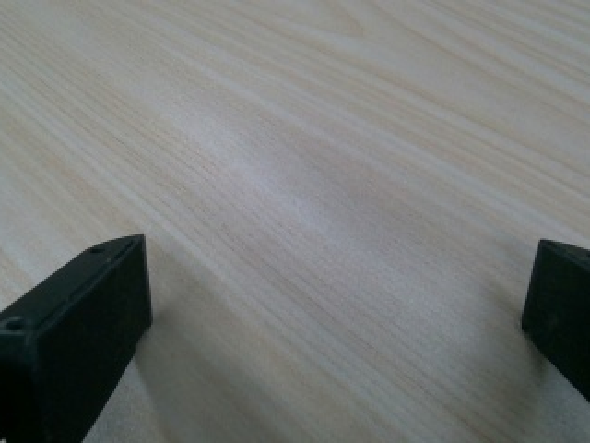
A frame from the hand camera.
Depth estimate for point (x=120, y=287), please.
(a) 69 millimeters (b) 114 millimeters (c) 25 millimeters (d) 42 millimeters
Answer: (a)
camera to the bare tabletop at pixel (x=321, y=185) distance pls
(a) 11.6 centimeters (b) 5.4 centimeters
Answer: (a)
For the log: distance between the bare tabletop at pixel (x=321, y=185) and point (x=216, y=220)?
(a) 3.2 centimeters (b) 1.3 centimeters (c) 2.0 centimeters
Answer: (a)
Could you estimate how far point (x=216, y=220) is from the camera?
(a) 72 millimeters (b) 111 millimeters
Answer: (b)
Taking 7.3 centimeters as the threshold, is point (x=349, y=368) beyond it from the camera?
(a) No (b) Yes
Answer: (b)
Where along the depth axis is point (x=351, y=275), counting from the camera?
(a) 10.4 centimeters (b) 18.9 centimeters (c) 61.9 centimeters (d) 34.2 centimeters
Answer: (a)
